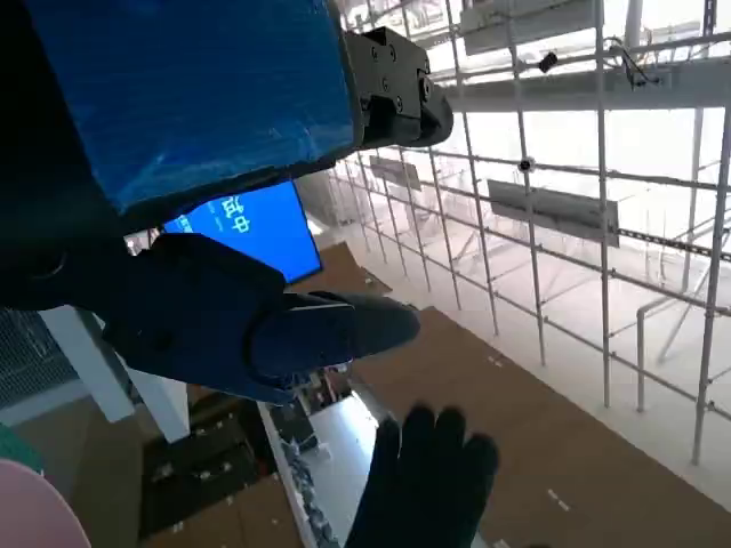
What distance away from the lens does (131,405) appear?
969 millimetres

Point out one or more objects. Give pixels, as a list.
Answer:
- pink bowl (29, 508)

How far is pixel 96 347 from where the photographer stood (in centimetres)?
90.6

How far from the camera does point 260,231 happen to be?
1155 millimetres

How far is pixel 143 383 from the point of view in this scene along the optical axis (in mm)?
933
